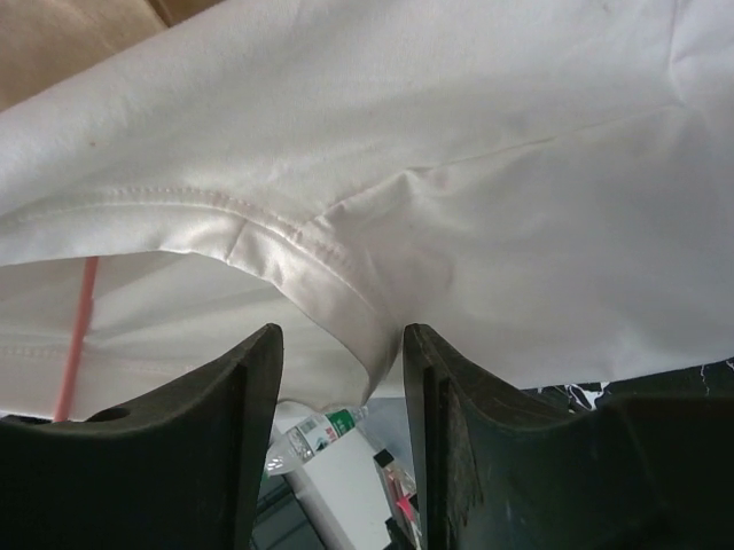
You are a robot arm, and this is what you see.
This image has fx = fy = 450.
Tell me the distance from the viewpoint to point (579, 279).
The z-distance from the camera to point (579, 279) is 17.4 cm.
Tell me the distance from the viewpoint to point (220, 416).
The z-distance from the camera to point (220, 416) is 8.0 cm.
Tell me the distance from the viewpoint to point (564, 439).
The z-distance from the camera to point (564, 439) is 4.4 cm.
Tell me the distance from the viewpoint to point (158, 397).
The z-distance from the camera to point (158, 397) is 8.3 cm.
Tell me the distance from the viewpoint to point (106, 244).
The z-distance from the camera to point (106, 244) is 15.2 cm.
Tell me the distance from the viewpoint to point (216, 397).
The z-distance from the camera to point (216, 397) is 8.3 cm.
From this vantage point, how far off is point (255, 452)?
The distance from the camera to point (255, 452) comes out to 10.6 cm.
